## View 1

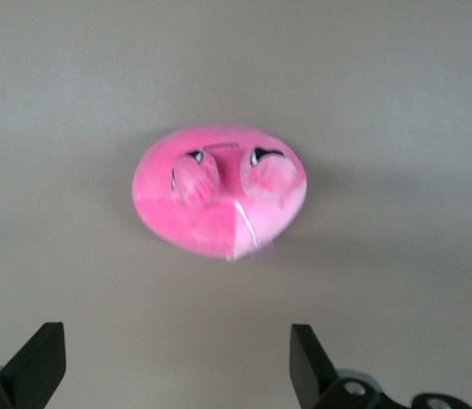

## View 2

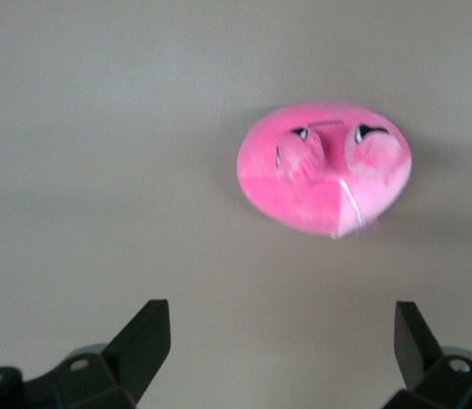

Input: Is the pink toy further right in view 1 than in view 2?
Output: no
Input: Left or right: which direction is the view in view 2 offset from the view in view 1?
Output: left
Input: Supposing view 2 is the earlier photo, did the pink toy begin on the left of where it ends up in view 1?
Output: no
